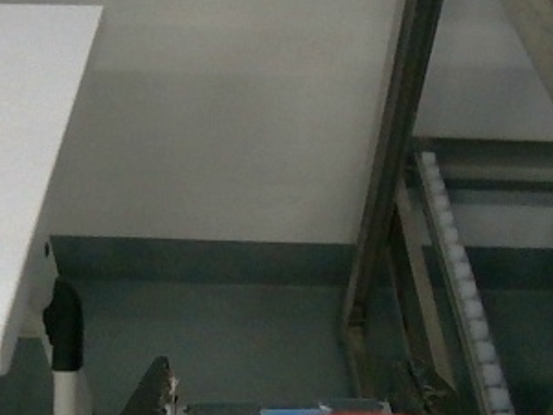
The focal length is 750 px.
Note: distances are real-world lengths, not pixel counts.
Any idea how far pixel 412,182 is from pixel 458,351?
32.2 cm
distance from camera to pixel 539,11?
65.1 cm
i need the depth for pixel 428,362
101.7 cm
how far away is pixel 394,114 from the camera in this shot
106.7 cm
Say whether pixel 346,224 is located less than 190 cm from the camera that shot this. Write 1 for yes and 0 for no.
1
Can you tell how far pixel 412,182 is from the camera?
126.6 cm
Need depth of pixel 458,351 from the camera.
105.6 cm
